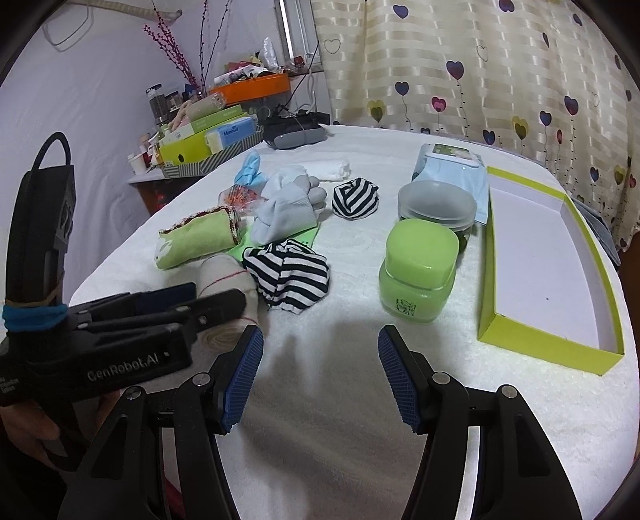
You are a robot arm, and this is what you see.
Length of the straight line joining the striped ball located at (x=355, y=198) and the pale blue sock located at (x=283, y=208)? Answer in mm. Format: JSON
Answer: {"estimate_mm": 87}
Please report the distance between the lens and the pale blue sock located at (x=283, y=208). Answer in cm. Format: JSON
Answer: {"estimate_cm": 22.4}
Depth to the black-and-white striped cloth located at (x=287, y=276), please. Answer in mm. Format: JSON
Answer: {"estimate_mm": 187}
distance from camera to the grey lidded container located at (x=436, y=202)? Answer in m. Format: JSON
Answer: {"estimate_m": 0.177}
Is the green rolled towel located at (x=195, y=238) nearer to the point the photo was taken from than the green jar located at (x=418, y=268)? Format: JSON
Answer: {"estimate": false}
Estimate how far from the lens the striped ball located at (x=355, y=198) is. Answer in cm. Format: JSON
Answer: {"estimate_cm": 26.6}
